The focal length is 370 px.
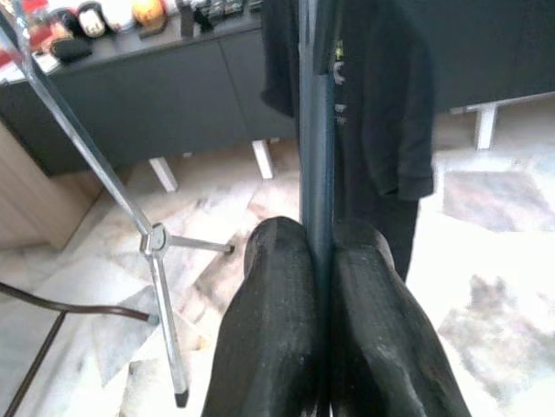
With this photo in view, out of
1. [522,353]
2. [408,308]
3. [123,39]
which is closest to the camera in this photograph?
[408,308]

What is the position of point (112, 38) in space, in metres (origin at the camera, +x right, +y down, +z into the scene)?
(-0.525, -0.539, 1.184)

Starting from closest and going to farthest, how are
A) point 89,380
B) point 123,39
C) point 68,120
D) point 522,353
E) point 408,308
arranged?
point 408,308 < point 68,120 < point 522,353 < point 89,380 < point 123,39

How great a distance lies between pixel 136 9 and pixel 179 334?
1012mm

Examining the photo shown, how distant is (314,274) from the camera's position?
0.073 m

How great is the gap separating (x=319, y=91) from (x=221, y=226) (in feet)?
3.822

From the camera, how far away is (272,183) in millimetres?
1323

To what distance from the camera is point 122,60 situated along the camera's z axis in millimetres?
1001

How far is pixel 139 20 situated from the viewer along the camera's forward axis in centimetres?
122.3

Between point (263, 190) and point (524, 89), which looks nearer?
point (524, 89)

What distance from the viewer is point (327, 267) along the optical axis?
0.244ft

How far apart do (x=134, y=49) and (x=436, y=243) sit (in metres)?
0.962

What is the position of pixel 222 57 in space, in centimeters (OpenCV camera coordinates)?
(-14.5, -39.6, 97.3)

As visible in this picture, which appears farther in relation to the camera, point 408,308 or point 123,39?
point 123,39

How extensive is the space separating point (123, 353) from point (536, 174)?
1239 mm

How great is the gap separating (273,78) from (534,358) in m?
0.732

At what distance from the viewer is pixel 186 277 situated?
109.8 cm

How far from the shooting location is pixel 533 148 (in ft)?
3.664

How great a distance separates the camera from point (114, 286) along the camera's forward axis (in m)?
1.151

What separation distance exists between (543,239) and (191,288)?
3.053 ft

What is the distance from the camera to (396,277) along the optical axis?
6.8 cm

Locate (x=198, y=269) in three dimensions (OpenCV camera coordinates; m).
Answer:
(-0.235, 0.184, 1.107)

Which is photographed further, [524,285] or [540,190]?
[540,190]
